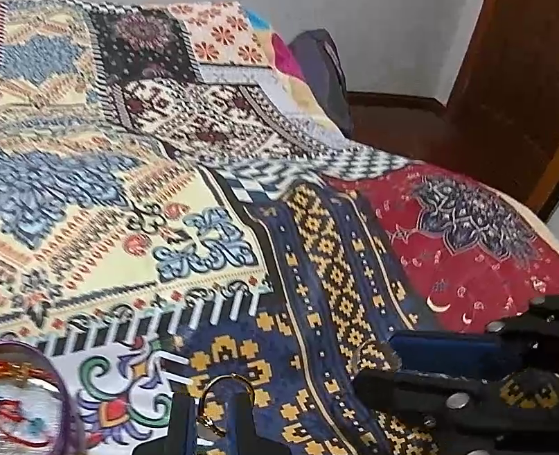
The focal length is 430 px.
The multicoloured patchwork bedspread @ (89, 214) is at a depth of 208mm.
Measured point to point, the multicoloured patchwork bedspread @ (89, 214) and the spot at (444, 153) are 1957mm apart.
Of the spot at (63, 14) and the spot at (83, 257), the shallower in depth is the spot at (83, 257).
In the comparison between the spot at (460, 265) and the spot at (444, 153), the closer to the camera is the spot at (460, 265).
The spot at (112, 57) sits 519mm from the camera.
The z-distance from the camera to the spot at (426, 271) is 258mm.
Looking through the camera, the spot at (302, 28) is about 1541mm away.
